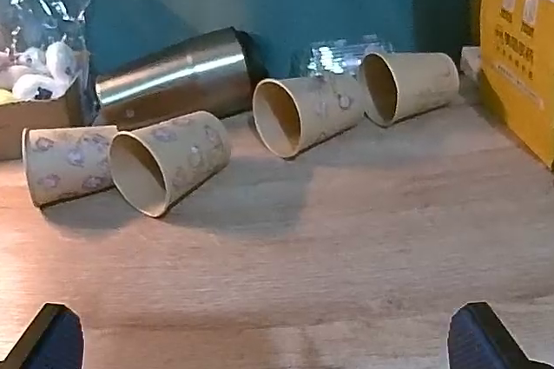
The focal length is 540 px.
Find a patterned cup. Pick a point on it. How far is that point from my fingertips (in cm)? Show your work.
Where the fingertips would meet: pixel (272, 309), depth ≈ 12.9 cm
Patterned cup: pixel (67, 162), depth ≈ 41.5 cm
Ahead = object depth − fingertip depth = 41.5 − 12.9 = 28.6 cm
Right of the fingertips ≈ -16.4 cm
Down from the fingertips ≈ -3.6 cm
Distance = √(ahead² + right² + down²) = √(28.6² + (-16.4)² + (-3.6)²) = 33.2 cm
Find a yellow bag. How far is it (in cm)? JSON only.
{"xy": [551, 10], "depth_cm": 35.1}
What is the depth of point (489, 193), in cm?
38.7
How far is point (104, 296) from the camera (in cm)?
34.1
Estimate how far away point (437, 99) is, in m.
0.494
